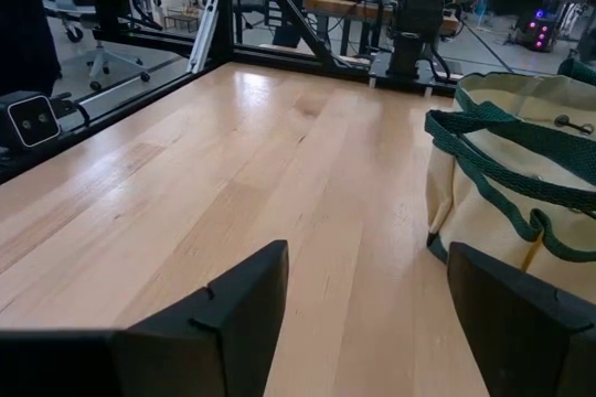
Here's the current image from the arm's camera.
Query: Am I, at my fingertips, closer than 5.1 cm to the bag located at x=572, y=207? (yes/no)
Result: No.
